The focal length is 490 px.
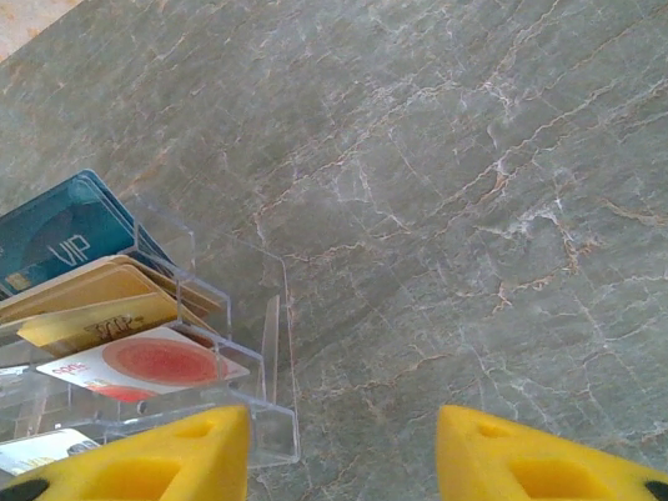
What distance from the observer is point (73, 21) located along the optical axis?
0.498m

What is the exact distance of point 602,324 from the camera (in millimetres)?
183

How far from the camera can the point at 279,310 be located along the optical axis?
26.1 cm

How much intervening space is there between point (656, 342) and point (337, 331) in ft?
0.436

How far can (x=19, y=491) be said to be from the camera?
0.062 meters

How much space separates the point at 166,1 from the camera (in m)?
0.414

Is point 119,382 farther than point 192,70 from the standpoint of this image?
No

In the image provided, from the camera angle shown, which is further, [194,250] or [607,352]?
[194,250]

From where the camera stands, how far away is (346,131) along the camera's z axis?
273 mm

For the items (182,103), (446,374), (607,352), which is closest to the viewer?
(607,352)

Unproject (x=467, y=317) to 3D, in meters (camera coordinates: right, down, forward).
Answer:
(0.058, 0.029, 0.209)

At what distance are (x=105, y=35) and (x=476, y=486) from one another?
0.506 meters

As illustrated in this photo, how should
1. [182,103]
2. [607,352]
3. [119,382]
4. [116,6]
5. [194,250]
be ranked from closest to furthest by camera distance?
[607,352]
[119,382]
[194,250]
[182,103]
[116,6]

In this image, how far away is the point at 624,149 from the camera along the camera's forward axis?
7.71 inches

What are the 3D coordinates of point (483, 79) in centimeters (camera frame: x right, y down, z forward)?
(7.4, -8.4, 23.8)

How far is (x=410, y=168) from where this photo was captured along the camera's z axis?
0.245 metres

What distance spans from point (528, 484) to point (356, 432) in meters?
0.158

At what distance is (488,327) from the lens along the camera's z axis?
0.669ft

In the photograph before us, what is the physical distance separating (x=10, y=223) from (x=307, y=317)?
137 mm

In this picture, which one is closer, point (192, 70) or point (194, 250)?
point (194, 250)

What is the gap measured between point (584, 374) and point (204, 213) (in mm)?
232

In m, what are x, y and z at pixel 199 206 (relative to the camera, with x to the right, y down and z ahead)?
(-0.087, -0.028, 0.318)

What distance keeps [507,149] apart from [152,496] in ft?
0.660
